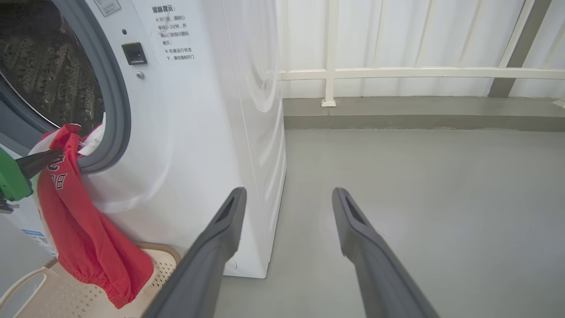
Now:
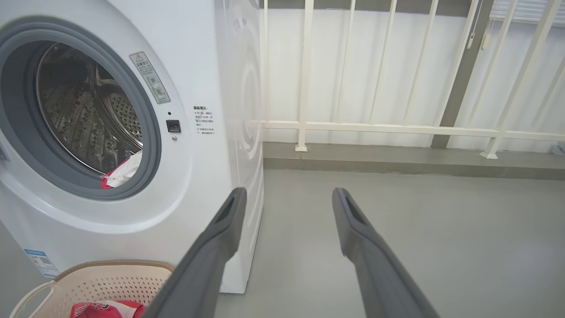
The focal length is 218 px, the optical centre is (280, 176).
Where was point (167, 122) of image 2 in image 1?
[125, 47]
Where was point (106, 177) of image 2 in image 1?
[79, 144]
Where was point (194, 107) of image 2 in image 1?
[153, 10]
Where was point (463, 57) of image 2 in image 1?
out of view
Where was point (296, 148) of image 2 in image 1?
[323, 103]
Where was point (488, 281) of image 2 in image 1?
out of view
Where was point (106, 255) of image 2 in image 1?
hidden
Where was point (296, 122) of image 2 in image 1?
[323, 70]
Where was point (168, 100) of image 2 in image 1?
[118, 6]
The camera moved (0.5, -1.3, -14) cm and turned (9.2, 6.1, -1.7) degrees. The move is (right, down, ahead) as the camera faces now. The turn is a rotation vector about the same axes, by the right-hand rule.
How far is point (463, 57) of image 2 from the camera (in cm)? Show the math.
Match in image 1: out of view, so can't triangulate
Depth ≈ 106.9 cm
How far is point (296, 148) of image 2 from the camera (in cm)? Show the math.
Match in image 1: (323, 103)
Lens distortion: small
Without the rotation = (323, 103) rotated by (-9.2, -6.1, 1.7) degrees = (300, 142)
Disparity in y = 142 - 148 = -6 px, too small to triangulate
Depth ≈ 126.2 cm
